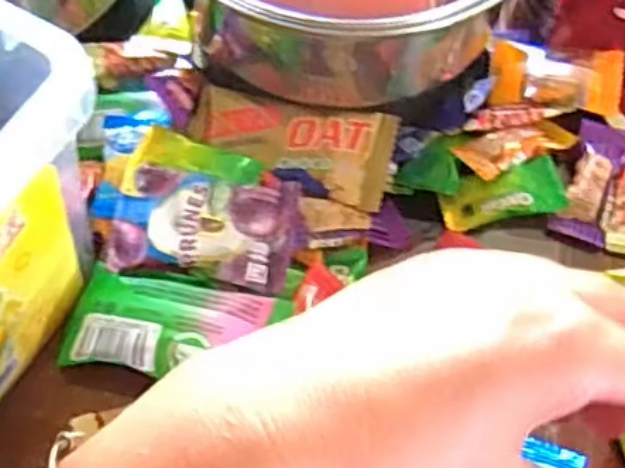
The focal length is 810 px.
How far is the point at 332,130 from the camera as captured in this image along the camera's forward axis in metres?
0.334

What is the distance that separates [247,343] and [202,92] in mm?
167

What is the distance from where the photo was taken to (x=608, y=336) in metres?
0.205

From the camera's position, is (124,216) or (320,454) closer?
(320,454)

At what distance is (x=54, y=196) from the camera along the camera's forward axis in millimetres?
258

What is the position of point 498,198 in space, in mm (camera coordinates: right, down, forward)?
(78, -15, 342)

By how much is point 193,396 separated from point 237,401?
0.013 meters

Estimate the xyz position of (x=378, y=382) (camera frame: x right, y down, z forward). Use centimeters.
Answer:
(1.6, 3.5, 19.2)

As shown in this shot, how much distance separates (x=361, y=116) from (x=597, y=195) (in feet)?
0.346

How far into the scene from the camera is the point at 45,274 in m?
0.280

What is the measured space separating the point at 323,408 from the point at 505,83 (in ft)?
0.744

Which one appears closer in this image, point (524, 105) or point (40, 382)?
point (40, 382)

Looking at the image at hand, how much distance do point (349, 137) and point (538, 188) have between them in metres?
0.084

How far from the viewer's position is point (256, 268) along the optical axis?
11.91 inches

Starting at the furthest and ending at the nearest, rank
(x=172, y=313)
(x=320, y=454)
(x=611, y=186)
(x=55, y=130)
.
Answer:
(x=611, y=186)
(x=172, y=313)
(x=55, y=130)
(x=320, y=454)

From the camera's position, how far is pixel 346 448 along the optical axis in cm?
19.0

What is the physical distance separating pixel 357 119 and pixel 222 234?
0.262 feet

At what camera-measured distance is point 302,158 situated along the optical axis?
1.085 ft

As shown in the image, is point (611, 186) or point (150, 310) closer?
point (150, 310)

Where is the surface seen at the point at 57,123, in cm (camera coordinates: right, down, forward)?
(-6.9, -3.0, 22.0)

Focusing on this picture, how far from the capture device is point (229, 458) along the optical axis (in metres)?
0.186

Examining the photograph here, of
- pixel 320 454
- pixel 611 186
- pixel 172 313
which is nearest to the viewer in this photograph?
pixel 320 454

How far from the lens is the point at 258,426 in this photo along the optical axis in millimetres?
188
